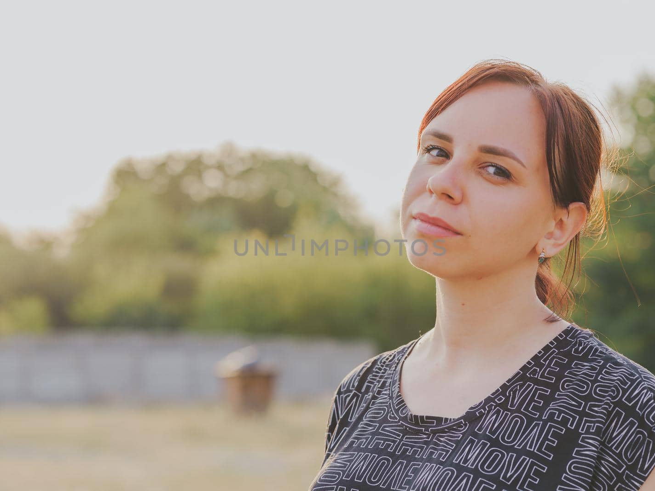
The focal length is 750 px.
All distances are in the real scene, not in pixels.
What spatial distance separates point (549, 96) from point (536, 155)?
11 centimetres

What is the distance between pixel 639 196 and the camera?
24821 mm

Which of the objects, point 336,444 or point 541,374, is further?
point 336,444

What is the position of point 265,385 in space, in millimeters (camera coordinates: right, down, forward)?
(-1106, 2518, 13455)

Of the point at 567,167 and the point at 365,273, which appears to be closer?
the point at 567,167

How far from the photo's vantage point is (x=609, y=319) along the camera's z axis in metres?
23.4

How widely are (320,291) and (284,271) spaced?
113 cm

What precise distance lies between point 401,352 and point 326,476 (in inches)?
13.3

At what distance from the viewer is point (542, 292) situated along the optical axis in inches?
58.8

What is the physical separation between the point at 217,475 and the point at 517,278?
7649 mm

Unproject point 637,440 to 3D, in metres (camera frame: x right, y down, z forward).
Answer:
(0.46, 0.29, 1.11)

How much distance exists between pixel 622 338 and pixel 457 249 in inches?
943

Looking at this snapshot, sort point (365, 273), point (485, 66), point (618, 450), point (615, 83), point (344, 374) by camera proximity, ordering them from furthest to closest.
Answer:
1. point (615, 83)
2. point (365, 273)
3. point (344, 374)
4. point (485, 66)
5. point (618, 450)

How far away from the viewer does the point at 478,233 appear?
4.08 feet

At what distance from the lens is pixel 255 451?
10.2 metres

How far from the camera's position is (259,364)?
13.7 meters

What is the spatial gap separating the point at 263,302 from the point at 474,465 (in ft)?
62.2

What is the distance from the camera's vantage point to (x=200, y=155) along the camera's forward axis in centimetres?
2845

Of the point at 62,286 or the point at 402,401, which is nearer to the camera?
the point at 402,401

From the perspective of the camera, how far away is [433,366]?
4.67 ft

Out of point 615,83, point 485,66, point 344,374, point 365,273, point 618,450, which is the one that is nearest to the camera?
point 618,450

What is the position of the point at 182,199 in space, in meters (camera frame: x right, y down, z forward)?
(-5.79, -1.81, 29.93)

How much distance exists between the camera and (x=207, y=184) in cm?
2869
